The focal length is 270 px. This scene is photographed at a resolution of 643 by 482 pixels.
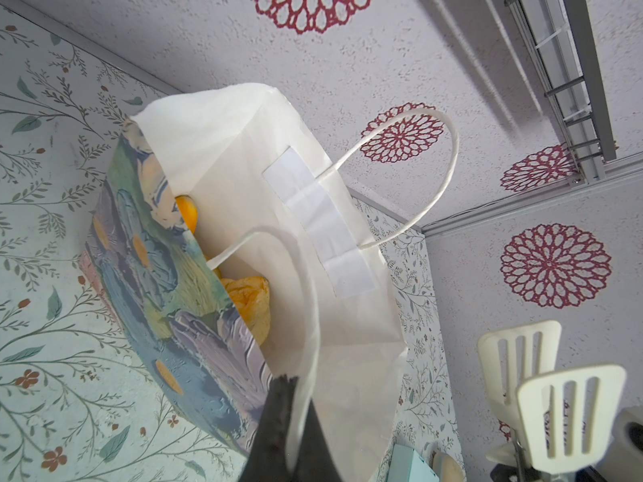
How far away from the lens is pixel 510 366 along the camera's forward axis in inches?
8.37

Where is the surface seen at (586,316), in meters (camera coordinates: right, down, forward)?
(0.634, 0.170, 0.739)

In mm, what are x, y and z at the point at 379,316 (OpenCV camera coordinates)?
(44, 57, 225)

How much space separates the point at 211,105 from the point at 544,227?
3.124 feet

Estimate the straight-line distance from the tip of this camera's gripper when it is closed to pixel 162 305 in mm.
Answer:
111

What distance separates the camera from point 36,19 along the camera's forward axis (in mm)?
305

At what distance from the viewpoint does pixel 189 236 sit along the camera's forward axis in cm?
11.4

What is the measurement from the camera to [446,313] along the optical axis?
0.933m

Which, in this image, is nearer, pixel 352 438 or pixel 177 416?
pixel 352 438

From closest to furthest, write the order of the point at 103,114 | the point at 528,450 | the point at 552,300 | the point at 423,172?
the point at 528,450 → the point at 103,114 → the point at 423,172 → the point at 552,300

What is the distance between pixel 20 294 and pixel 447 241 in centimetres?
104.2

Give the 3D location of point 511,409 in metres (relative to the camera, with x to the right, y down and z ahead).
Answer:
(0.133, 0.112, 0.211)

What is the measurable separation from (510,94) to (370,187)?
0.342 metres

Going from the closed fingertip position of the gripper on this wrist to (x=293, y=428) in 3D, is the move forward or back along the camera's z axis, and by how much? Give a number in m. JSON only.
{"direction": "back", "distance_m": 0.026}

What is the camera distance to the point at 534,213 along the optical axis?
0.848 metres

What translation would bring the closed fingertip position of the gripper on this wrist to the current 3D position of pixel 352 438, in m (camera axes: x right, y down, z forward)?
(0.031, 0.065, 0.079)

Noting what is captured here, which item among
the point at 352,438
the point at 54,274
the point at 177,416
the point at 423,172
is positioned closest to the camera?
the point at 352,438

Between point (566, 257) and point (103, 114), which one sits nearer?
point (103, 114)

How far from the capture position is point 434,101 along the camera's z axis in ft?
1.745

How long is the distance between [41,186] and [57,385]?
20.5cm

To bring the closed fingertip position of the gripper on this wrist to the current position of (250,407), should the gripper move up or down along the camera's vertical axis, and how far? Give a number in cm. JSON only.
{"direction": "down", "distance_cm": 3.0}

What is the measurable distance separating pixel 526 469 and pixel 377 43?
49.9cm

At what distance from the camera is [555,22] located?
38.5 cm

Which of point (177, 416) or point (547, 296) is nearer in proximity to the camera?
point (177, 416)

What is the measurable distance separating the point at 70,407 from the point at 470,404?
3.108ft

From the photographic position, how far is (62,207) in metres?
0.279

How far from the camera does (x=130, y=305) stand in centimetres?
20.8
